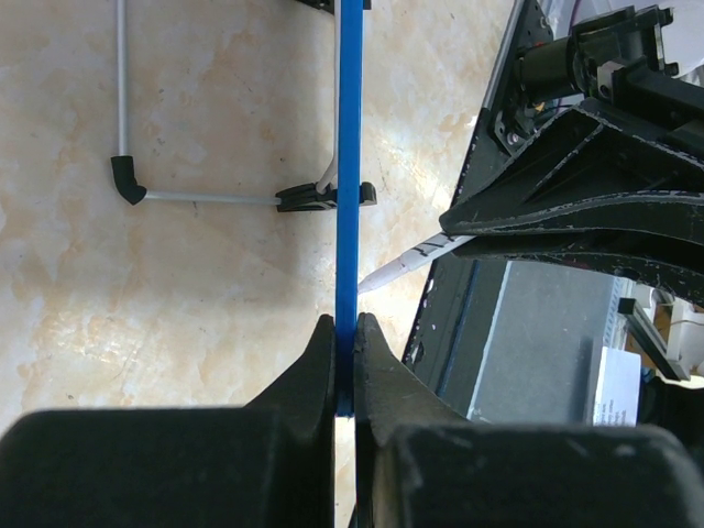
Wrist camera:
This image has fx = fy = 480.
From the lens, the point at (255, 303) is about 314 mm away.
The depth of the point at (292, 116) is 328 mm.
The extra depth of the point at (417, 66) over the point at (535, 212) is 224 mm.
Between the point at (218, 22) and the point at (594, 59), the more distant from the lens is the point at (594, 59).
